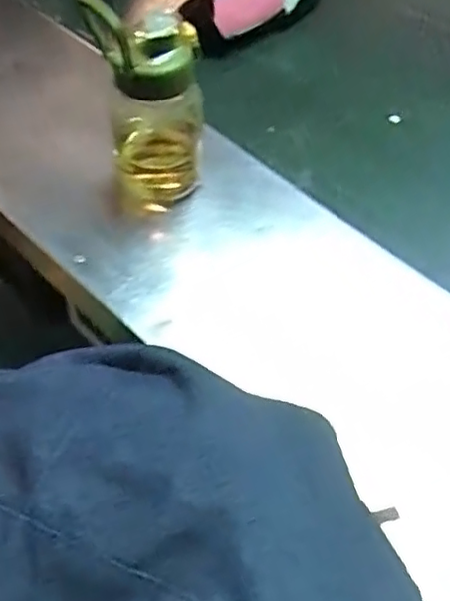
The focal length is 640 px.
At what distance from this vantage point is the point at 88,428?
0.424 meters

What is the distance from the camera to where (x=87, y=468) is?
403 mm

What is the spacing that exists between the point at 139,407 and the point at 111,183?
306 mm

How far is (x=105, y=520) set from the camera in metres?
0.388

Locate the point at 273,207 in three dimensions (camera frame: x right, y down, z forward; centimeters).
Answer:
(4.9, -9.4, 64.9)

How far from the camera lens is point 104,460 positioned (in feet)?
1.336

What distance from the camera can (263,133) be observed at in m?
0.782

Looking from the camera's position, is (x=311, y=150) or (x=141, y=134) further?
(x=311, y=150)

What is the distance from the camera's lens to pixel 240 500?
0.389 m

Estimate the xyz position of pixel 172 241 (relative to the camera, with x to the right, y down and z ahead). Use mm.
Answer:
(-52, -59, 637)

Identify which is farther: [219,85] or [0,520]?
[219,85]

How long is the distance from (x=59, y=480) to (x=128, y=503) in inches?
1.83

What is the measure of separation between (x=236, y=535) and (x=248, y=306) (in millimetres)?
252

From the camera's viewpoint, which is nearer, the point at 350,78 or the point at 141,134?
the point at 141,134

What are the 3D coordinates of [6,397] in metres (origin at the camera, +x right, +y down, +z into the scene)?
(-0.148, 0.066, 0.432)

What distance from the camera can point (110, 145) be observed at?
681 millimetres

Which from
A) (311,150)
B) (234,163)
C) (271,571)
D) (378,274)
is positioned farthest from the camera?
(311,150)

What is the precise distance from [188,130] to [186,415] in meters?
0.324

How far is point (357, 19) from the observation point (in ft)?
2.946

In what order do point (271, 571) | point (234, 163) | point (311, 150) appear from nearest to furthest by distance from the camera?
point (271, 571) → point (234, 163) → point (311, 150)

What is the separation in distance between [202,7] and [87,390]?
62.9 cm

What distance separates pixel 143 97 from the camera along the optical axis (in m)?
0.570

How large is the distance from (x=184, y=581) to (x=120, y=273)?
1.045 ft
